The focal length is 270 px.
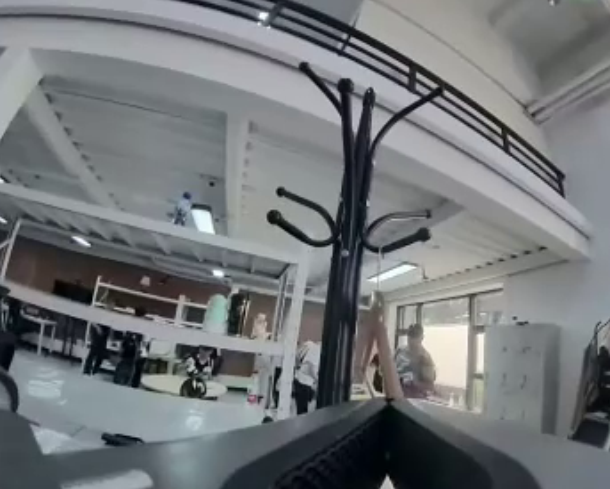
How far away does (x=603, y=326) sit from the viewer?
1.48 meters

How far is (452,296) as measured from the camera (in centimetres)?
402.0

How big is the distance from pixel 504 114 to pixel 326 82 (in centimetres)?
268.5

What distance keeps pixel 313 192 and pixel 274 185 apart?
37.4 cm

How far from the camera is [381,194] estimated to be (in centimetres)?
240.0

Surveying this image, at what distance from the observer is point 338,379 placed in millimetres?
355

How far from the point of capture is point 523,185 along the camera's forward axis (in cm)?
171.9

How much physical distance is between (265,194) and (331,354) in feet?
8.39

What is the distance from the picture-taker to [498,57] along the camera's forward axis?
8.803ft

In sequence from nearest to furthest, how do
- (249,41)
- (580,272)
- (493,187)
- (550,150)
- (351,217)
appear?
(351,217)
(249,41)
(493,187)
(580,272)
(550,150)

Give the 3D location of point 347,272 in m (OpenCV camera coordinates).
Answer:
(0.063, 0.043, 0.406)

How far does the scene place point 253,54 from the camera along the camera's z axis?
142.0 cm

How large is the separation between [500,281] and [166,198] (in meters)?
4.60

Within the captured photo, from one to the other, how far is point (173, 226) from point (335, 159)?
1.33 metres

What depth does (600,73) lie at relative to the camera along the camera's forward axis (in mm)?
1707

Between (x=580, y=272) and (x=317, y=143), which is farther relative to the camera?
(x=580, y=272)

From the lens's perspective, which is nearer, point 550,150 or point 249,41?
point 249,41

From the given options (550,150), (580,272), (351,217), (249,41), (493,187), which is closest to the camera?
(351,217)

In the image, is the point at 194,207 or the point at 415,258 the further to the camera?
the point at 415,258

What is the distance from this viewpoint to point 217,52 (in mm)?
1378

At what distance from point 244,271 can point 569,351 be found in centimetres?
337.7

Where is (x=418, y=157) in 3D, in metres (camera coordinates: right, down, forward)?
(0.670, -0.556, 1.520)

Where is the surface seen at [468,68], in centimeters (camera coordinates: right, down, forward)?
(185.9, -230.4, 263.9)
